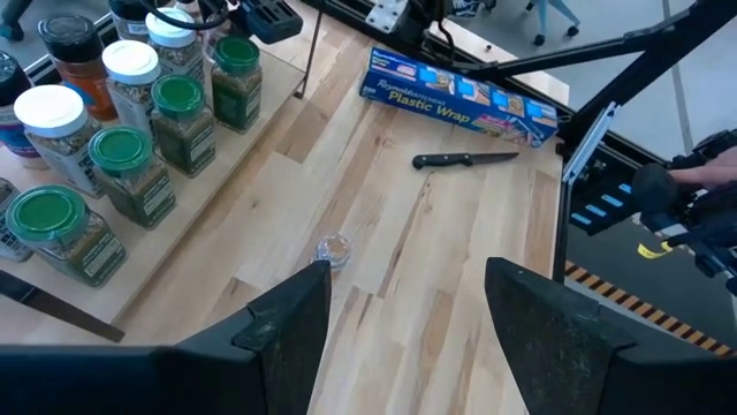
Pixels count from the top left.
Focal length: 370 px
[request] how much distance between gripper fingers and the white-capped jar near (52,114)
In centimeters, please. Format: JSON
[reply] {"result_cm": 33.2}
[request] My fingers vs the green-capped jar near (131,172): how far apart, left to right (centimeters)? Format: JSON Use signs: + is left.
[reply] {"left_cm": 20.3}
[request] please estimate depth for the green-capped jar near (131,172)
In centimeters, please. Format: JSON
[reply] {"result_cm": 29.7}
